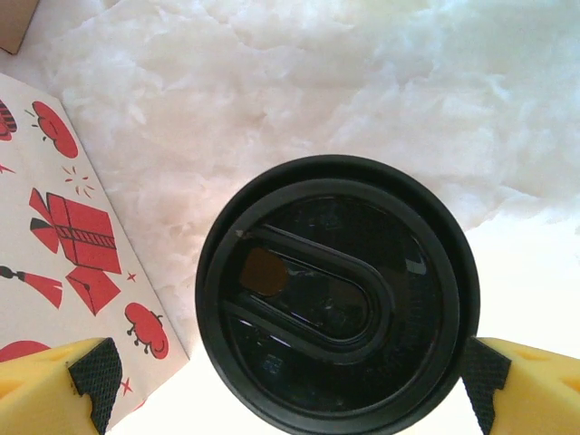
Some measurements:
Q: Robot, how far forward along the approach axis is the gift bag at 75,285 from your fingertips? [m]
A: Roughly 0.08 m ahead of the tips.
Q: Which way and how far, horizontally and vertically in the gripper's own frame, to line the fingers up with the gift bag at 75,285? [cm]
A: You'd move 11 cm left and 3 cm down.
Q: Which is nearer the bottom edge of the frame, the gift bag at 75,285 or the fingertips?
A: The fingertips are closer to the bottom edge than the gift bag at 75,285.
